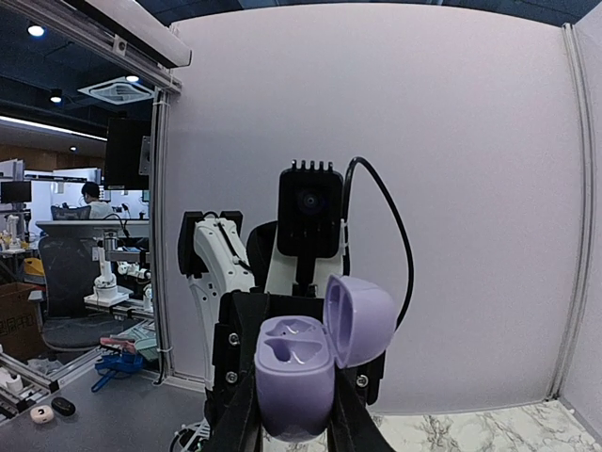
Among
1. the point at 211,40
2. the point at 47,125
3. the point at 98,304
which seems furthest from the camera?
the point at 47,125

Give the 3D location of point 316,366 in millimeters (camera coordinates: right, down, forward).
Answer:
(6, 34, 73)

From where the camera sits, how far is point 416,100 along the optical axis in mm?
612

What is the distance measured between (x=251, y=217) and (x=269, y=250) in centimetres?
43.7

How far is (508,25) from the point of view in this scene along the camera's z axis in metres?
0.551

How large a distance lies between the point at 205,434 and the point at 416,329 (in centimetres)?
49.1

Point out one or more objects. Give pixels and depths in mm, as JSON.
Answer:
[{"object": "case", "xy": [293, 381], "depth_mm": 70}]

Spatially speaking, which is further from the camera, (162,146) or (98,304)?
(98,304)

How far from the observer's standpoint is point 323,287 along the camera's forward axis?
198 mm

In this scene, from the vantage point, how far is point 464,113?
23.44 inches

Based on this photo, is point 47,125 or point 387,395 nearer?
point 387,395

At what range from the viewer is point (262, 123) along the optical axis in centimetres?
67.4

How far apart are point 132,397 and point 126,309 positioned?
2.037ft

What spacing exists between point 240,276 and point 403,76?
52.9 cm

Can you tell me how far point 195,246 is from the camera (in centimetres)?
47.4

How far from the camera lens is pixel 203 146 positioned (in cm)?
70.2

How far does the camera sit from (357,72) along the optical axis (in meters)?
0.629

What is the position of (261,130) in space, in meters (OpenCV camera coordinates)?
(-0.067, -0.201, 0.676)
